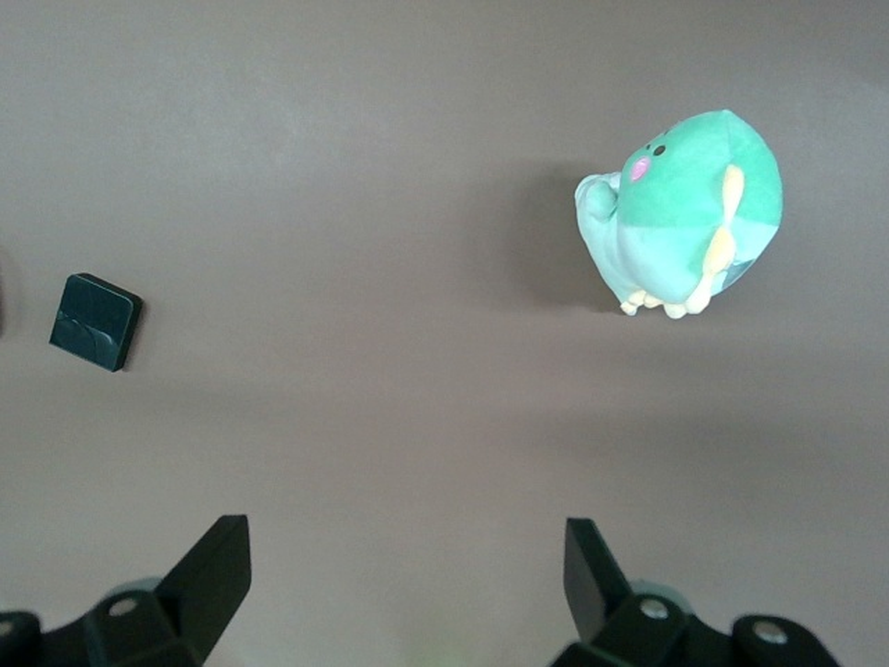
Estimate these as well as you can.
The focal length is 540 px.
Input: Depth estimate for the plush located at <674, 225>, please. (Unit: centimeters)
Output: 34.6 centimeters or so.
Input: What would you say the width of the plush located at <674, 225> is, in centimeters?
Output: Something like 11.0 centimeters.
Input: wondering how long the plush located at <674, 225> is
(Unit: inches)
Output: 6.4 inches end to end.
